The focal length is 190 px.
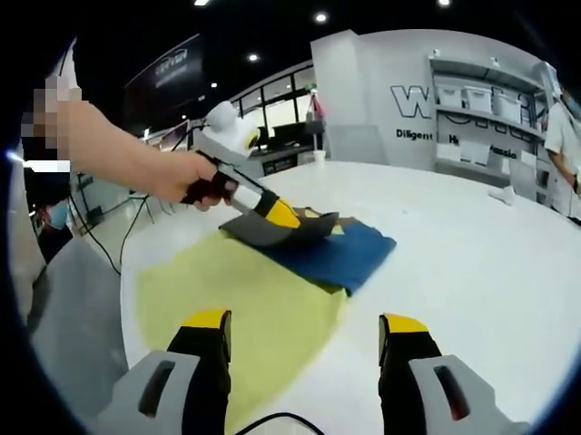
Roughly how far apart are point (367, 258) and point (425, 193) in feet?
1.372

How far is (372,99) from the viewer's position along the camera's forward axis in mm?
2071

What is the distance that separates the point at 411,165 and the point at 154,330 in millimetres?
2783

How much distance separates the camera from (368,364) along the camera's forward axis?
0.142m

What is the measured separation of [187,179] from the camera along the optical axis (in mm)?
207

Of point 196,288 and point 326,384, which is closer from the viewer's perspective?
point 326,384

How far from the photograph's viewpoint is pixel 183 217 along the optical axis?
575 millimetres

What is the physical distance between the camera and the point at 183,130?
66.2 centimetres

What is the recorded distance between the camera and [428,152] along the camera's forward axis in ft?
6.389

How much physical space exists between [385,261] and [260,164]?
2.234 m

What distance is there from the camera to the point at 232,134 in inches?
8.30

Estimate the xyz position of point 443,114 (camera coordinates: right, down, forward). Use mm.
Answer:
(1745, -1390, 1572)

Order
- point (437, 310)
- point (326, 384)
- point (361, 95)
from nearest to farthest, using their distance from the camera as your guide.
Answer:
point (326, 384), point (437, 310), point (361, 95)

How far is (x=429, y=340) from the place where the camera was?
0.064m

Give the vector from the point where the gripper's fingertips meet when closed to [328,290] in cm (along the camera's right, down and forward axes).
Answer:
(2.4, 2.8, 11.6)

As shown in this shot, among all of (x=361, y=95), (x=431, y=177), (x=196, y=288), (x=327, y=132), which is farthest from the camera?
(x=361, y=95)

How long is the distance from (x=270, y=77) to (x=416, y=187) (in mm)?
4323

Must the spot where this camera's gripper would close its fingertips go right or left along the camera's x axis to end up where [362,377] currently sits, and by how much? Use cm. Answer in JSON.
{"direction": "right", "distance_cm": 4.5}

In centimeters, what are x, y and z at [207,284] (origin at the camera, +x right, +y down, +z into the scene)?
(-15.2, 9.2, 27.5)

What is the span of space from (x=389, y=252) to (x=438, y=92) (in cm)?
201.2

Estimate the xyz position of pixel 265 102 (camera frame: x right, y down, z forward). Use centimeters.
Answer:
(-86.5, -298.4, 385.0)

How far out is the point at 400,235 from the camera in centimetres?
33.4

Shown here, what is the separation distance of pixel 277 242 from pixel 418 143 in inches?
99.12

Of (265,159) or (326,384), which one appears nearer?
(326,384)

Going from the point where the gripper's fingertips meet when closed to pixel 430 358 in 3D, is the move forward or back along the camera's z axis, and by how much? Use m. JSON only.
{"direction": "back", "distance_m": 0.077}

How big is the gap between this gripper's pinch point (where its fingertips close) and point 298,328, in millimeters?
91

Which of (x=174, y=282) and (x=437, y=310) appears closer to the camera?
(x=437, y=310)
